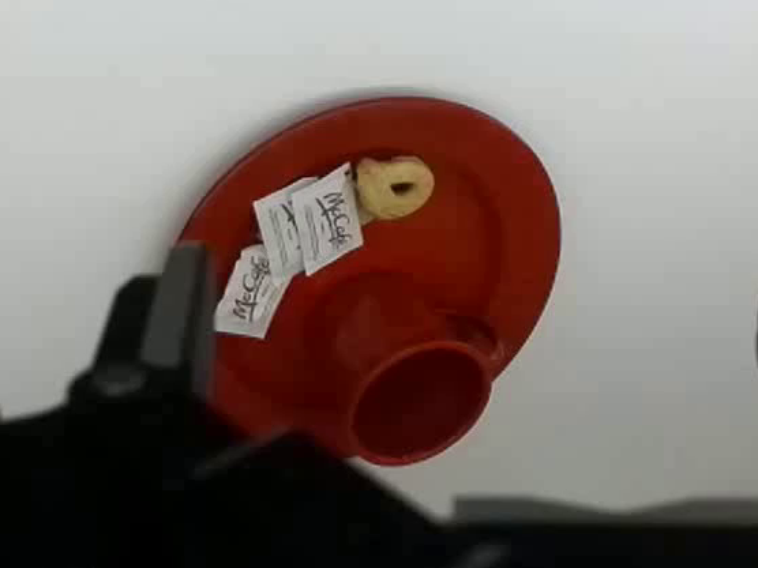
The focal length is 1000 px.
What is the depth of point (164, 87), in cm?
52.5
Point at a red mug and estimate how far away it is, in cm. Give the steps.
Position in the image: (411, 367)
Endpoints: (384, 273), (435, 454)
Span in the image = sqrt((435 - 384)^2 + (454 - 273)^2) = 188 px
True span ≈ 11.2 cm
Distance from the camera = focal length * true span / span in the image = 1000 * 11.2 / 188 = 59.6 cm
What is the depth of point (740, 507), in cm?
82.8
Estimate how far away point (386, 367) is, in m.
0.565
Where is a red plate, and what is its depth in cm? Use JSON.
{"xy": [465, 254], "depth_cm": 62.6}
